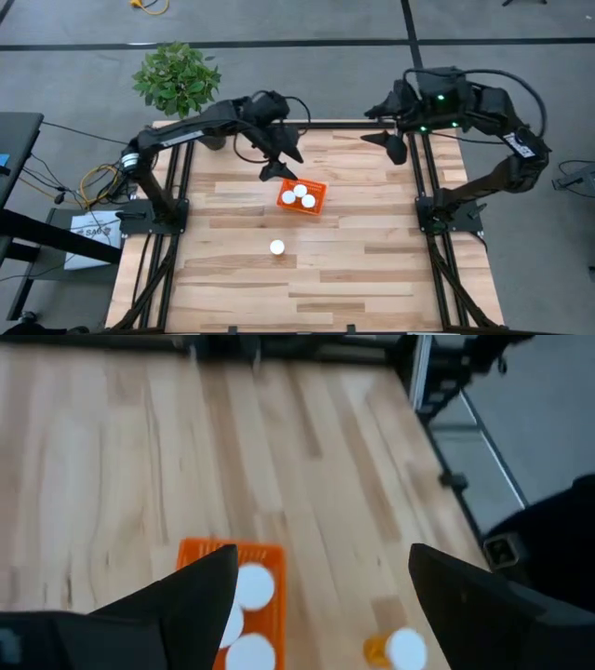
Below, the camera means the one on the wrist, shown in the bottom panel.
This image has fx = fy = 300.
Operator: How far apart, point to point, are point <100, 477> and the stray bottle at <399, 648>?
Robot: 40.5 cm.
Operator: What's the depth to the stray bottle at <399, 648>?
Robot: 32.0 cm.
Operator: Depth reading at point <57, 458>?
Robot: 36.7 cm.
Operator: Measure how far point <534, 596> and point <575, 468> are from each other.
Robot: 234.8 cm.
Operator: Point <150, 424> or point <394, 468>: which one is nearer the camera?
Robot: Point <150, 424>.
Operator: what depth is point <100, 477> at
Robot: 37.2 cm.
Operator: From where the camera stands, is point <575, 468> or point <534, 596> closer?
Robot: Point <534, 596>.
